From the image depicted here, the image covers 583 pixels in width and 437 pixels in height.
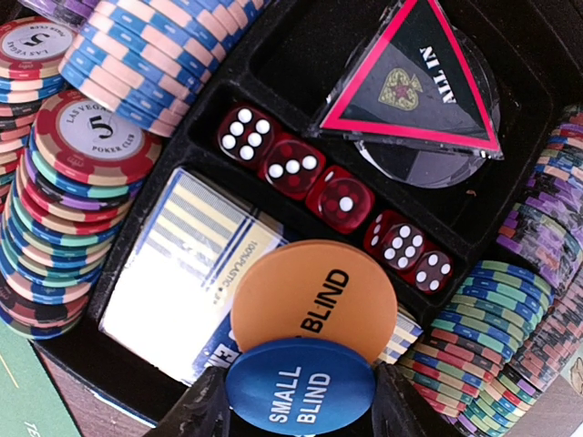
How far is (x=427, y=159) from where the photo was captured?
0.09 meters

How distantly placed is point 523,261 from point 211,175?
0.10 metres

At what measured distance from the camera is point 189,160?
8.0 centimetres

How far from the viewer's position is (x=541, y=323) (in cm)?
9.4

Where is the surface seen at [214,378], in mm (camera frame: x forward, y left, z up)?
(82, 24, -49)

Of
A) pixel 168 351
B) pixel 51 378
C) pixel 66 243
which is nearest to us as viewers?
pixel 66 243

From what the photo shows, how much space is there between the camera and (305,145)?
0.09 meters

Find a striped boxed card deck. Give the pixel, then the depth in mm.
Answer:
(178, 259), 83 mm

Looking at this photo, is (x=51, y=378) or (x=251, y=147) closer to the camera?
(x=251, y=147)

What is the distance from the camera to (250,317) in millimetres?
83

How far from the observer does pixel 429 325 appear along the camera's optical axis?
0.10 meters

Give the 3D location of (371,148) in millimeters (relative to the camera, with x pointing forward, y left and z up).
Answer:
(92, -23, 21)

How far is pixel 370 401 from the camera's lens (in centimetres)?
8.7

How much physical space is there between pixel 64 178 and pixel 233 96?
51mm

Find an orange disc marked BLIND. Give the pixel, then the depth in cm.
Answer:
(313, 299), 8.2 cm

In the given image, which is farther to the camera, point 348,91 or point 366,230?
point 366,230

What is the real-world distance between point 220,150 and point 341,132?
0.03 metres

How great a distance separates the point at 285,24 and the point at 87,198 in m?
0.07

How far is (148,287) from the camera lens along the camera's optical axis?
8.4 centimetres

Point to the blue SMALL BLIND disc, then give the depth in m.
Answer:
(301, 386), 0.084 m
